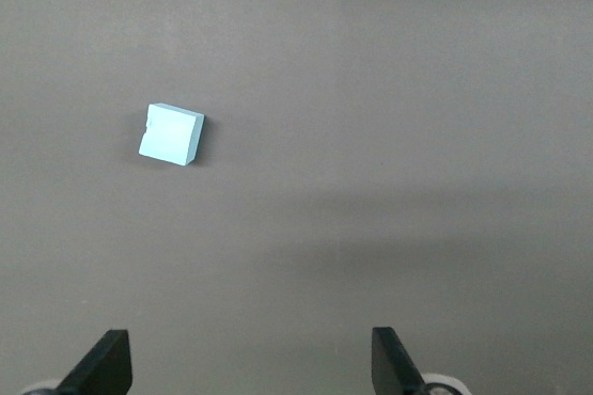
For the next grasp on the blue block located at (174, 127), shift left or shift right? left
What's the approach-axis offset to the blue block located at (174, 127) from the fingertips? 13.6 in
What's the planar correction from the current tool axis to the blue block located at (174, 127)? left: 4.5 in, then up: 4.7 in
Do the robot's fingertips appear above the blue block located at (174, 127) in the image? no
